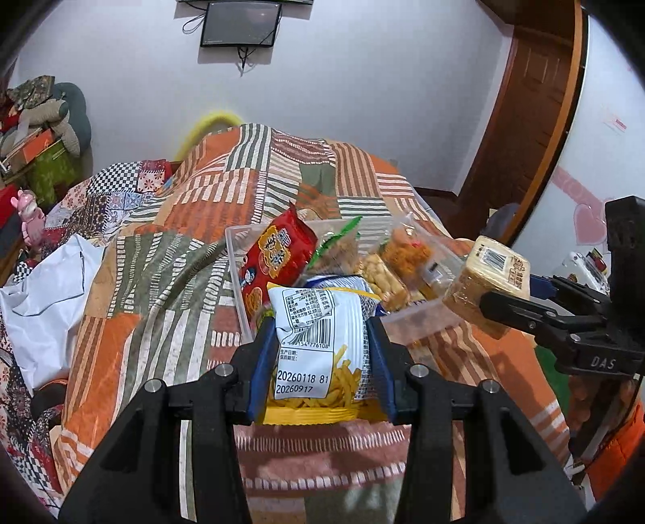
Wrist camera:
the depth at pixel [458, 280] in mm? Return JSON.
Answer: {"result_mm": 147}
the depth at pixel [181, 354] in mm? Return JSON.
Answer: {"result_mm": 203}
the depth at pixel [213, 171] in mm? Return JSON.
Answer: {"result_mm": 509}
the depth at pixel [270, 196] in mm? Return JSON.
Answer: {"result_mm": 498}
the depth at pixel [188, 289] in mm? Return JSON.
Answer: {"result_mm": 259}
